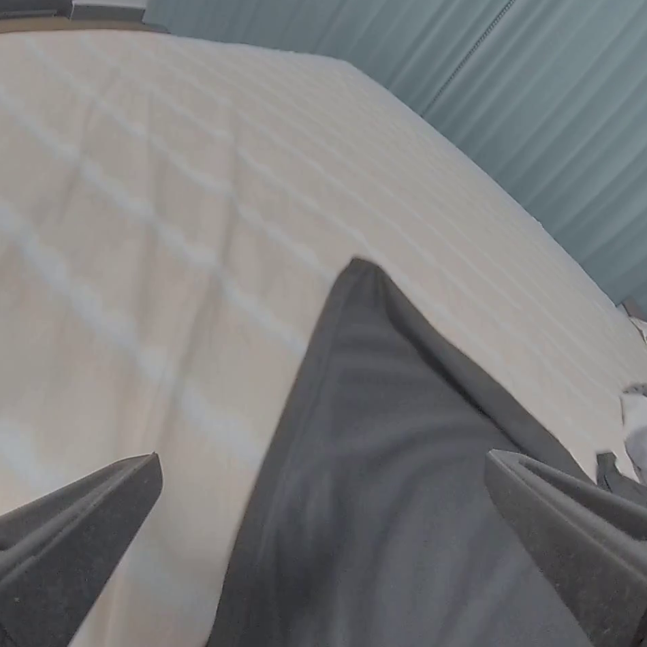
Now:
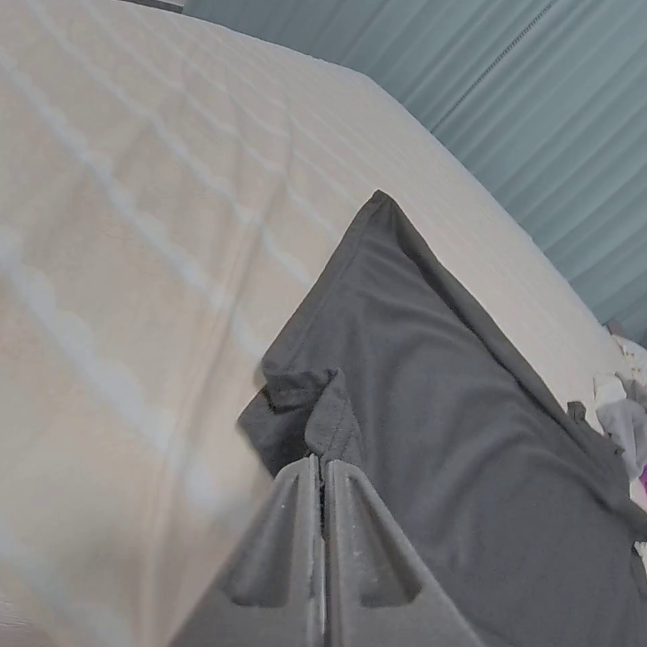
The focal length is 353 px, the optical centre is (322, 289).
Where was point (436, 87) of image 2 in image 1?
[425, 64]
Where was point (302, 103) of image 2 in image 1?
[258, 123]
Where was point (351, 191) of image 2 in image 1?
[321, 254]
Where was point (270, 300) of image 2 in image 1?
[196, 512]
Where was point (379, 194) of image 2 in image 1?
[357, 260]
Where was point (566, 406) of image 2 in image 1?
[595, 468]
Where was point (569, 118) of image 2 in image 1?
[572, 88]
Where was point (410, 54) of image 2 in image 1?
[392, 32]
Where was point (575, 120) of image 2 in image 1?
[578, 89]
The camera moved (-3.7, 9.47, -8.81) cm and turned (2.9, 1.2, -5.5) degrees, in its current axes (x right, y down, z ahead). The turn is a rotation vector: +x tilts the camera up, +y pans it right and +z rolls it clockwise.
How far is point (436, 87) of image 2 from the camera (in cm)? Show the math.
Same point in image 1: (425, 64)
Lens distortion: too large to triangulate
Estimated depth ~ 140.2 cm
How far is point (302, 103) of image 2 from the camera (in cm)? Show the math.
Same point in image 1: (258, 123)
Lens distortion: too large to triangulate
Estimated depth ~ 50.2 cm
